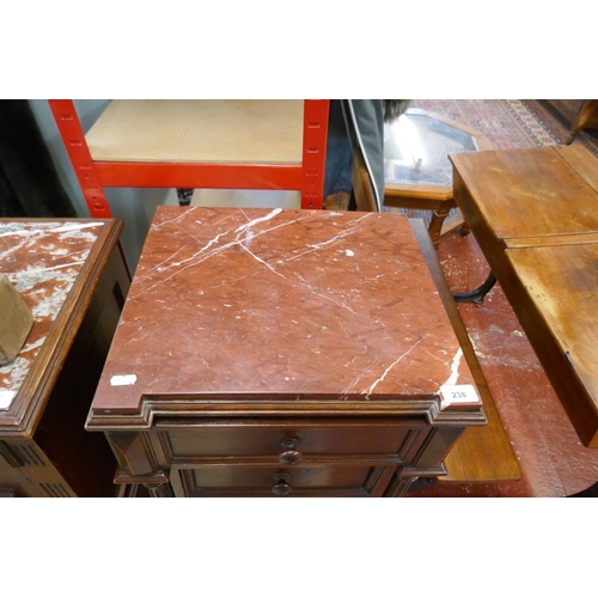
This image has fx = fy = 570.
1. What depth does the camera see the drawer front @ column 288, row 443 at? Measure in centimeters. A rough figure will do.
about 65 centimeters
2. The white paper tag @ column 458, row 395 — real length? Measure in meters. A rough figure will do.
about 0.04 meters
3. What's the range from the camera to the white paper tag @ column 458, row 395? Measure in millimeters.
about 605 millimeters
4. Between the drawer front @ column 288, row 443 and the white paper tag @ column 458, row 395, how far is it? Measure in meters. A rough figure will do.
about 0.20 meters
